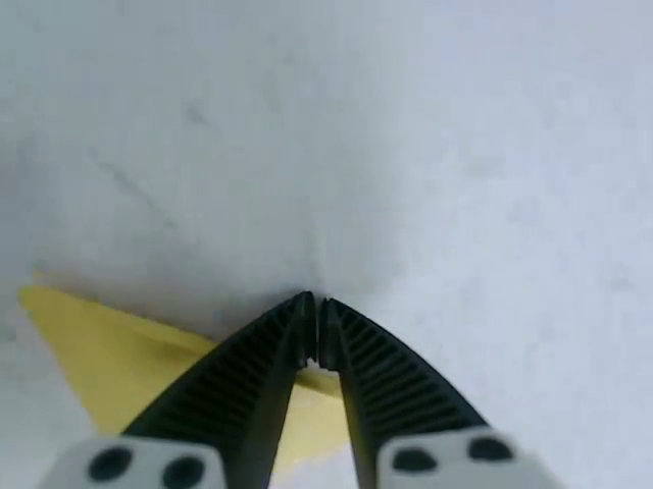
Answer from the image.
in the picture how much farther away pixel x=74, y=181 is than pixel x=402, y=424 around 33 mm
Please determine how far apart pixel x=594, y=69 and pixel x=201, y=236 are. around 117 mm
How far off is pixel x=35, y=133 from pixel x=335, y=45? around 77 mm
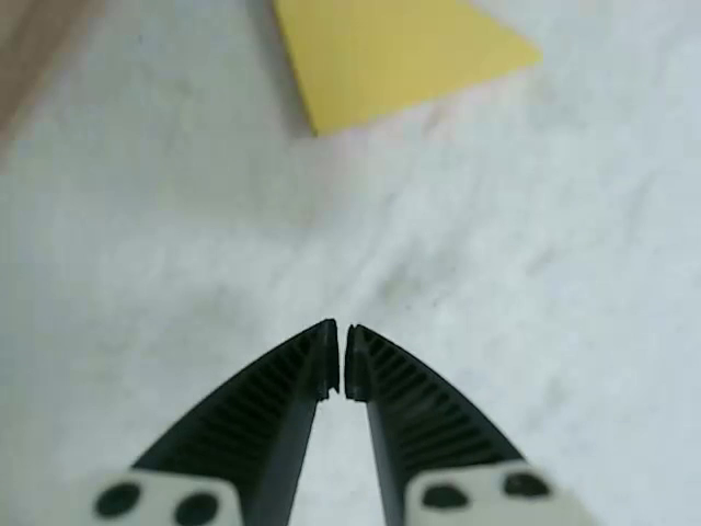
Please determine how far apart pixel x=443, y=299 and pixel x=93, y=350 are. around 110 mm
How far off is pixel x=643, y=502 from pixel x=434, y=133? around 156 mm
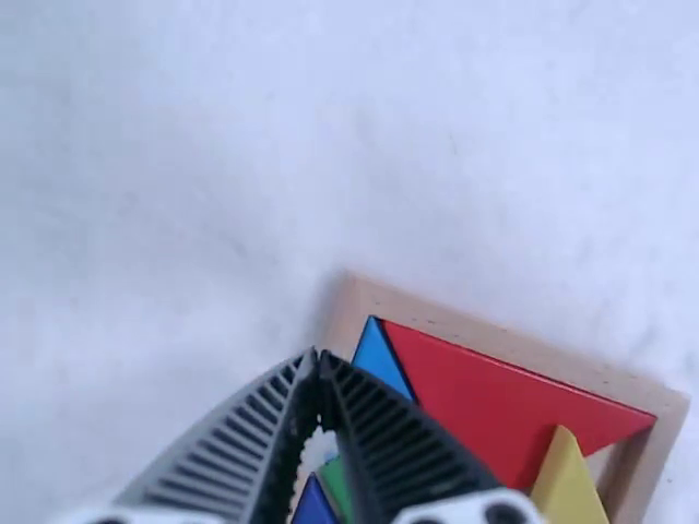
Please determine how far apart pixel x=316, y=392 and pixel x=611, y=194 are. around 110 mm
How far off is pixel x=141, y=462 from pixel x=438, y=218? around 119 mm
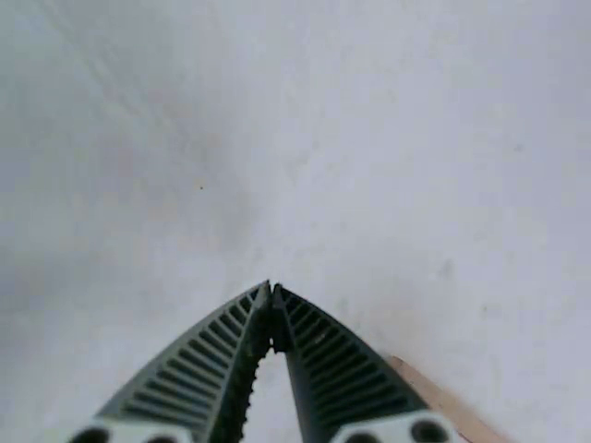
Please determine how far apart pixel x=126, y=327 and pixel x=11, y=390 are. around 43 mm
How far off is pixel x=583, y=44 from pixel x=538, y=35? around 31 mm
